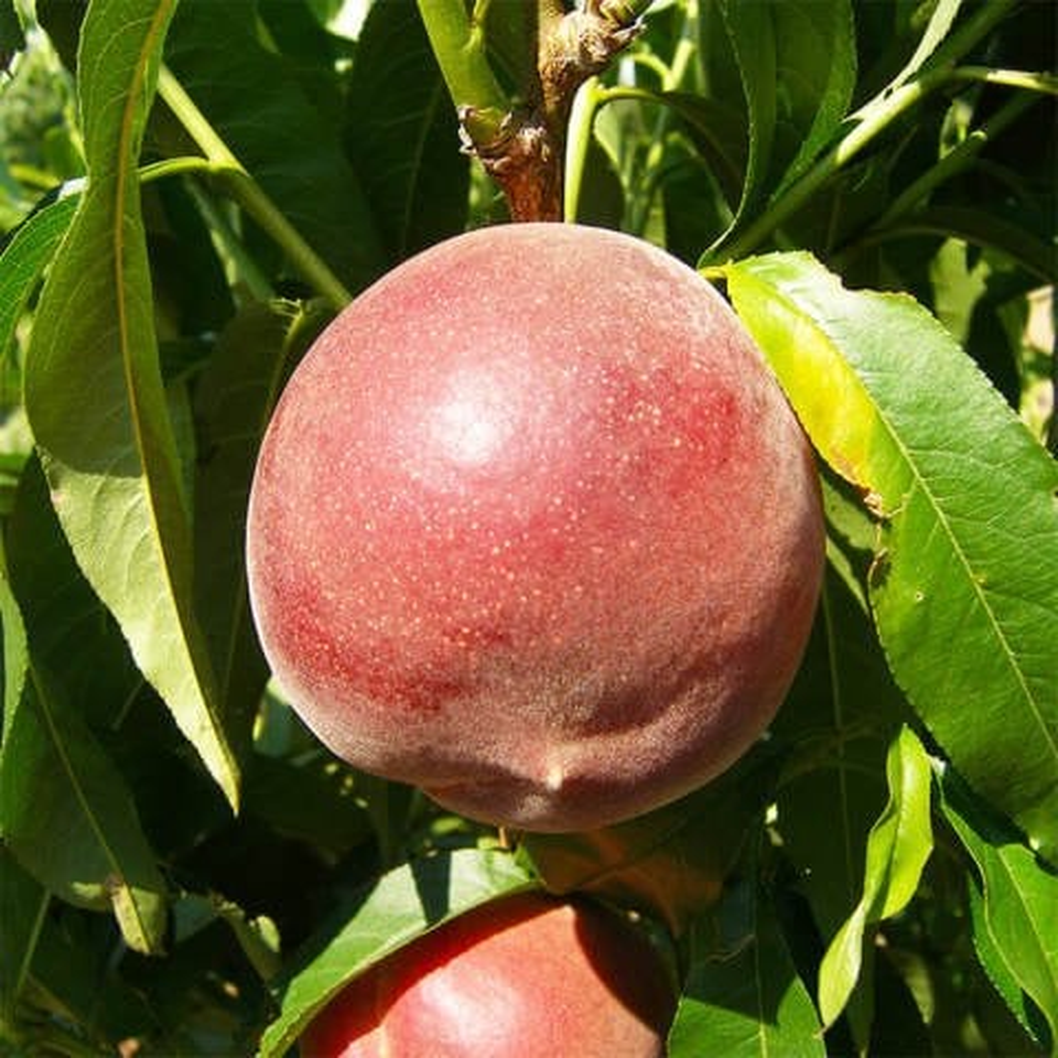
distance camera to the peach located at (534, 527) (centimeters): 30.6
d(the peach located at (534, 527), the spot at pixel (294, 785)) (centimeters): 16.9
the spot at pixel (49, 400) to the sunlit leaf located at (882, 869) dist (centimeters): 12.8
